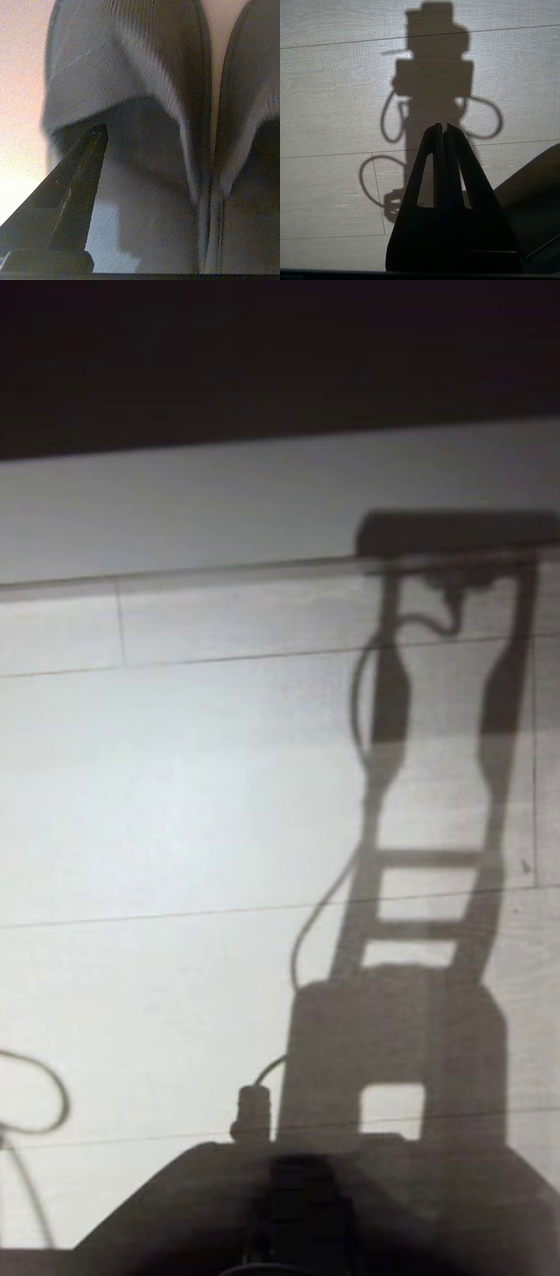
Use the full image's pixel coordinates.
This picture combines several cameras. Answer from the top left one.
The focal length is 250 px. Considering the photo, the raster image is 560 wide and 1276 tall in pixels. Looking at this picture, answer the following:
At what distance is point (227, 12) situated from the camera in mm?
144

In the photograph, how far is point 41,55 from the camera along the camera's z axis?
17.8 centimetres

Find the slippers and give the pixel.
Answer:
[196, 93]

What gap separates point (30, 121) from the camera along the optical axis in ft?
0.59

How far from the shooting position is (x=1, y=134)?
182 mm
